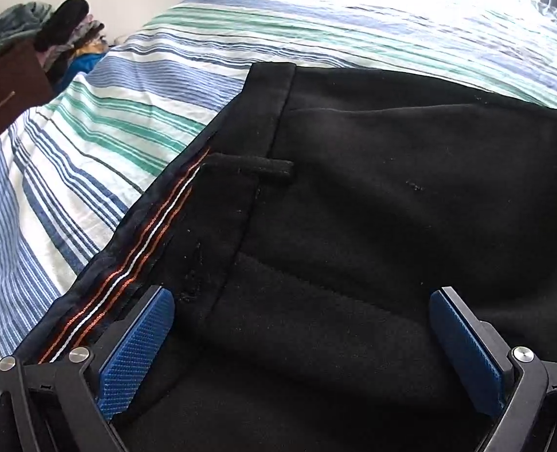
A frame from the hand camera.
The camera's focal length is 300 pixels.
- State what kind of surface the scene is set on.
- The scene is set on a striped fabric sheet, likely covering a bed.
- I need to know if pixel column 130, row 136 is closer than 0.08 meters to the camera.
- No.
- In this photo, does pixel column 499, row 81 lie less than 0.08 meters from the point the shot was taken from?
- No.
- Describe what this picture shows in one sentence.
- A gripper with blue-padded fingers is over a black garment with orange and white stripes along one edge, lying on a white, blue and green striped sheet.
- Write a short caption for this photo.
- Black garment on a striped sheet
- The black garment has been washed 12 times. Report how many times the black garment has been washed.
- 12 times
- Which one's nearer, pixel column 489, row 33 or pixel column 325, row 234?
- Pixel column 325, row 234.
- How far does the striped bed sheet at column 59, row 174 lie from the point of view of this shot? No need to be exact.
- 0.17 meters.
